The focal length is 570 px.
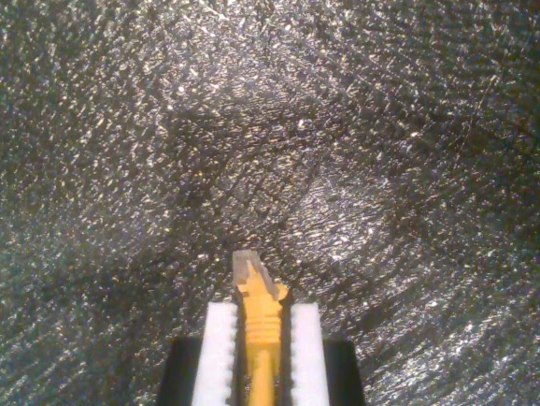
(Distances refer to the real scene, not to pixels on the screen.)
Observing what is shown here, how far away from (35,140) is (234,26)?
99 mm

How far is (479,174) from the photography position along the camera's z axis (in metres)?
0.244

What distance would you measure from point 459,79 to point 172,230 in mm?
139

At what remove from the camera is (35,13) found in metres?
0.245

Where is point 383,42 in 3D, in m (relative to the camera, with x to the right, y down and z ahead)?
(0.049, -0.069, 0.246)

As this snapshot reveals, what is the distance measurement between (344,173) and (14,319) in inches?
6.02

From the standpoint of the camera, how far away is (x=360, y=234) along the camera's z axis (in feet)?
0.797

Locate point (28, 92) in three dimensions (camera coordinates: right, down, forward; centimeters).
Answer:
(-10.3, -4.7, 24.5)

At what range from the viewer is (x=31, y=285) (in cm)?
24.3

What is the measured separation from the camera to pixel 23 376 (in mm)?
242

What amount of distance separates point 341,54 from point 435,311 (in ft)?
0.383

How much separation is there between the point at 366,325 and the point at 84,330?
119mm

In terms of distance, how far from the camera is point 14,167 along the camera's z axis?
0.244m

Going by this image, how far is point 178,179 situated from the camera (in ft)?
0.801

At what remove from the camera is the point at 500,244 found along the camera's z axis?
9.58 inches

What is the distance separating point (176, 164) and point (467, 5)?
0.471 ft

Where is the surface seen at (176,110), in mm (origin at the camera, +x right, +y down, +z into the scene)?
(-40, -40, 245)

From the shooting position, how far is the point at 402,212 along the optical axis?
0.243 metres
